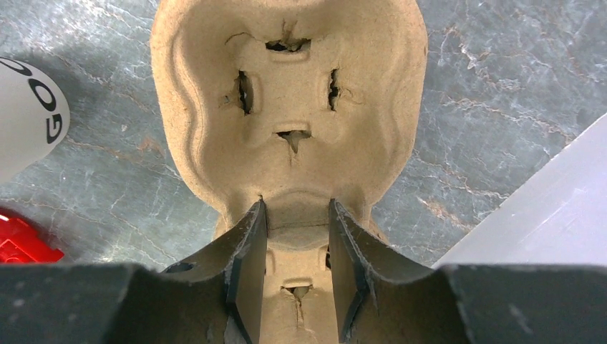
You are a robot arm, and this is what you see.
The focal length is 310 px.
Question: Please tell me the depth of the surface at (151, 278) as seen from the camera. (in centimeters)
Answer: 4.0cm

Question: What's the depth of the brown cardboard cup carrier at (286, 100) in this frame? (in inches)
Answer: 6.5in

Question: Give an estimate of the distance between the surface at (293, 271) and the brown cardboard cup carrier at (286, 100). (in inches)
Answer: 3.7in

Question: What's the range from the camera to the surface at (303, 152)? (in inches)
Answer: 6.4in

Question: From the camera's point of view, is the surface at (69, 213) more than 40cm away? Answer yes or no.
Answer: no

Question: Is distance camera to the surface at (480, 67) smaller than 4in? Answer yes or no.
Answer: no

